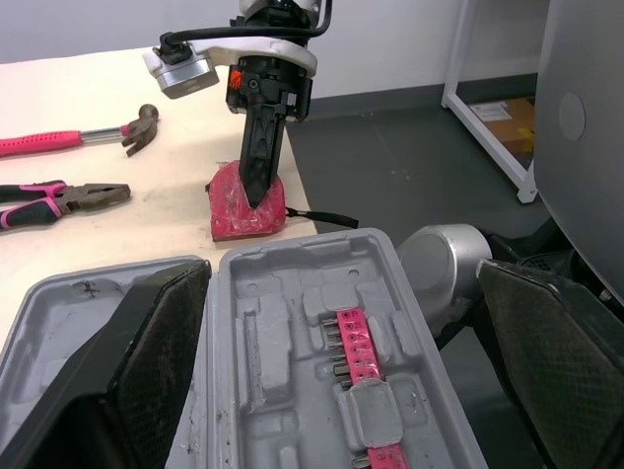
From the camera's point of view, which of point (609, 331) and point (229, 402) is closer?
point (609, 331)

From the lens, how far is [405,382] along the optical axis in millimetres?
215

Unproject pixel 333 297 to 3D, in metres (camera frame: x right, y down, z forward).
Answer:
(0.014, 0.040, 0.244)

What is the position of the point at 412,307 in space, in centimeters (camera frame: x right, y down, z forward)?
(6.1, 4.5, 23.6)

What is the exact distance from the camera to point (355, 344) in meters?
0.223

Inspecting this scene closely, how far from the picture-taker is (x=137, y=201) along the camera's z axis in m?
0.344

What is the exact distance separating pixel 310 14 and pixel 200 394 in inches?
10.13

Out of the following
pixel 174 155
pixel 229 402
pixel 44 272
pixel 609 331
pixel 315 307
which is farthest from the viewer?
pixel 174 155

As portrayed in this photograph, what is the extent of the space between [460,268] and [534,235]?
98 mm

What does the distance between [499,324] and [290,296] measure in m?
0.176

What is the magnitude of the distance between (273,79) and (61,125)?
317mm

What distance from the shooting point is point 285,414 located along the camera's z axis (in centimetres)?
20.7

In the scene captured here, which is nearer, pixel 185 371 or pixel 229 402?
pixel 185 371

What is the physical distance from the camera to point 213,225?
0.301 metres

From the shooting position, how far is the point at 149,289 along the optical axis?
0.074 meters

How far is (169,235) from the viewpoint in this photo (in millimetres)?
314

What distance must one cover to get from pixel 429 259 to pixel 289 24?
239 millimetres

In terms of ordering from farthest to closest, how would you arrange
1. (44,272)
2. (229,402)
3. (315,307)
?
(44,272) → (315,307) → (229,402)

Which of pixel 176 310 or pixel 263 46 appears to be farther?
pixel 263 46

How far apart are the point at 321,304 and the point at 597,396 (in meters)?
0.186

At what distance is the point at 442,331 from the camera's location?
38.5 cm

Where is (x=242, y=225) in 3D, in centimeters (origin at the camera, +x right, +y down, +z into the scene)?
(-5.4, -0.7, 30.0)

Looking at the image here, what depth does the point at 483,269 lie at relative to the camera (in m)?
0.100
